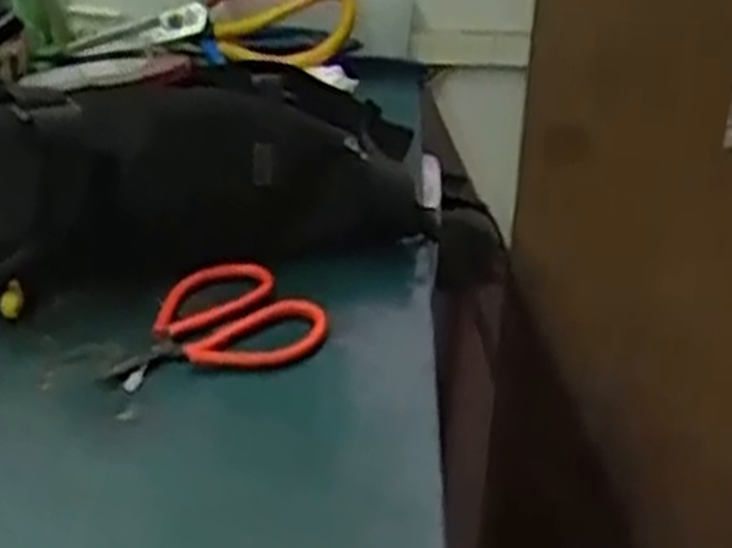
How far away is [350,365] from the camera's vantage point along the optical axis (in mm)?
515

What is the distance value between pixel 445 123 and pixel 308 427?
15.05 inches

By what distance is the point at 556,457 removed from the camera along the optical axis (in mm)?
955

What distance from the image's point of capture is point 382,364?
20.36 inches

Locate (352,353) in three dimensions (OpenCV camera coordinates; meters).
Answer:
(-0.007, 0.038, 0.522)

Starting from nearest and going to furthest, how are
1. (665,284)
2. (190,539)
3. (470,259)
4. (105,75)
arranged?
(190,539) < (105,75) < (470,259) < (665,284)

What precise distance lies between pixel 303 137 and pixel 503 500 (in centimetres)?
51.2

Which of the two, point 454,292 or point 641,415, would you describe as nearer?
point 454,292

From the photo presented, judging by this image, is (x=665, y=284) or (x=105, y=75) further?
(x=665, y=284)

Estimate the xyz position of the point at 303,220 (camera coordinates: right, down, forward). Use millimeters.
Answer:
(-33, -28, 584)

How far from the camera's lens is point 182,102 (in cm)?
55.4

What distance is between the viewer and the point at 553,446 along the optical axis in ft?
3.117

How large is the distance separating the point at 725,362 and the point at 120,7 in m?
0.555

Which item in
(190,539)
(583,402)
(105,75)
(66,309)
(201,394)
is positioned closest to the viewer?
(190,539)

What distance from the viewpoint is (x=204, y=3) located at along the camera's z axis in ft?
2.558

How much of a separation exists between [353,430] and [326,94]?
265 millimetres

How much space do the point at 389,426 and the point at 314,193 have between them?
0.150 meters

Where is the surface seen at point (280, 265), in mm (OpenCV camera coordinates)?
(-45, -5, 577)

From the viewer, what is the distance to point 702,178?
0.871m

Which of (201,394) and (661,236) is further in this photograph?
(661,236)

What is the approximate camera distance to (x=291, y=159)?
1.879 ft

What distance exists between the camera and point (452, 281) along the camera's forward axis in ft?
2.724

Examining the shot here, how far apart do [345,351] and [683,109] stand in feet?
1.178
